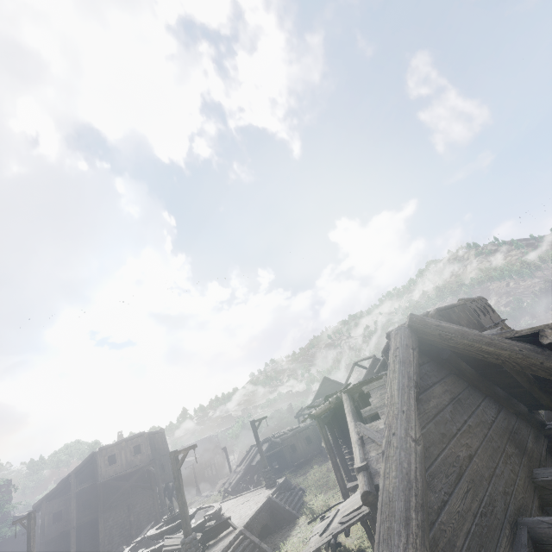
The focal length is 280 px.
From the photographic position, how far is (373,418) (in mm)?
21047

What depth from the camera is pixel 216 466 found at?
78.6 metres

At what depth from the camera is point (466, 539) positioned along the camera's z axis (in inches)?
124

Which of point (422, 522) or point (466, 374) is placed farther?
point (466, 374)

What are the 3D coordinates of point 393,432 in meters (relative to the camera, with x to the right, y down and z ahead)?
(1.42, 1.89, 3.33)

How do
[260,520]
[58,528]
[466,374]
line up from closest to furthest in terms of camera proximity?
[466,374] < [260,520] < [58,528]

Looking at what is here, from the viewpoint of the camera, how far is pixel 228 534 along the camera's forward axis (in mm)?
14977

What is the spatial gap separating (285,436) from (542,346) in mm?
33844

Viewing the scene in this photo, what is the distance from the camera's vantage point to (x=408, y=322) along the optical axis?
16.2 ft

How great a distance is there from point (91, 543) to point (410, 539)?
140ft

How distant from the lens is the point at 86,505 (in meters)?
32.2

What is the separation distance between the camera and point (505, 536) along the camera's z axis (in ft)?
11.8

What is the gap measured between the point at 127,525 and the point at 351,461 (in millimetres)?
25598

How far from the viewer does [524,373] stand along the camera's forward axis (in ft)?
16.9

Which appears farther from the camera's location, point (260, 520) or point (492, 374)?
point (260, 520)

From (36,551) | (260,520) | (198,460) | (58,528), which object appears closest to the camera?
(260,520)

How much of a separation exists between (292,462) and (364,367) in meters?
19.4

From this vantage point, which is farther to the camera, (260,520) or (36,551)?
(36,551)

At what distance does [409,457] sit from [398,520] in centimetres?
63

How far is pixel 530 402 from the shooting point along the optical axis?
6551 millimetres

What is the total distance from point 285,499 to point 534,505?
18.9 meters

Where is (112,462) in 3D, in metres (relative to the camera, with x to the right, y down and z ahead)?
(-20.87, 23.85, 35.25)

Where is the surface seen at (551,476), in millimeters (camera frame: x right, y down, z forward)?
(4739, 3448, 4746)
